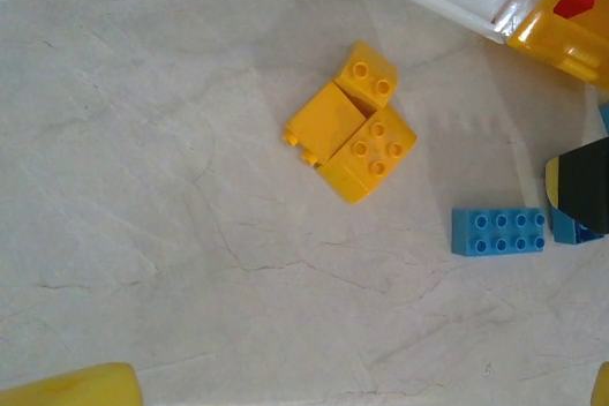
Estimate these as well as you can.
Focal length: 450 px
Planning a pinch grasp on the flat blue lego near [498, 230]: how wide is it?
Approx. 3.0 centimeters
How far off is the flat blue lego near [498, 230] from whoever took this picture?
Approx. 30.5 centimeters
